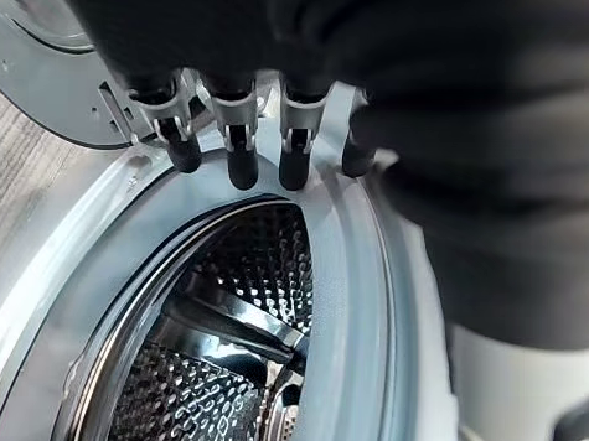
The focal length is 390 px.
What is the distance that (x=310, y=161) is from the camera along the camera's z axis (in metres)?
0.19

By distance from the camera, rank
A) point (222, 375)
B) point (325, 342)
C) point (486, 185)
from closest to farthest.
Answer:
1. point (486, 185)
2. point (325, 342)
3. point (222, 375)

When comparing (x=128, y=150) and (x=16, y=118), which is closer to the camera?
(x=128, y=150)

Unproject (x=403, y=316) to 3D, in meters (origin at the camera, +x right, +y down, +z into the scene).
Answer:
(0.036, 0.032, 0.130)

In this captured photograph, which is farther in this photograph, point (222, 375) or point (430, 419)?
point (222, 375)

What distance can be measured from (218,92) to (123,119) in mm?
257

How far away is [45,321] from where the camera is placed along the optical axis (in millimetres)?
323

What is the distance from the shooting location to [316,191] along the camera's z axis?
17.9 cm

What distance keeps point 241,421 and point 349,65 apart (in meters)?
0.63

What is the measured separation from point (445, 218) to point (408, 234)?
0.08 m

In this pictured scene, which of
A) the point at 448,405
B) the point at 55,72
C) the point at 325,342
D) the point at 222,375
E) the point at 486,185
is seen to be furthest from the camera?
the point at 222,375

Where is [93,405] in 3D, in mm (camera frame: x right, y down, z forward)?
(-193, 178, 357)

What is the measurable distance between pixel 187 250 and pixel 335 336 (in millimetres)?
280

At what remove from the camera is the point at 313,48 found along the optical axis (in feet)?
0.24

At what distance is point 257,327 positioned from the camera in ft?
1.82

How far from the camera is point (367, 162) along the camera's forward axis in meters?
0.16

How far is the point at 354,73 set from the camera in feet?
0.23

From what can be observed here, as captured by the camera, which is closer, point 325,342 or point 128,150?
point 325,342

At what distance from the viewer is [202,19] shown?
0.07m

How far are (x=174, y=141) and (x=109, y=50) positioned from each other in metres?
0.07

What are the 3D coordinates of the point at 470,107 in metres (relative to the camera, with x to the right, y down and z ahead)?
(0.025, -0.016, 0.057)

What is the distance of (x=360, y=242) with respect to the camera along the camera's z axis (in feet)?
0.50

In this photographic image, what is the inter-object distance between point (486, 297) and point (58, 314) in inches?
14.47
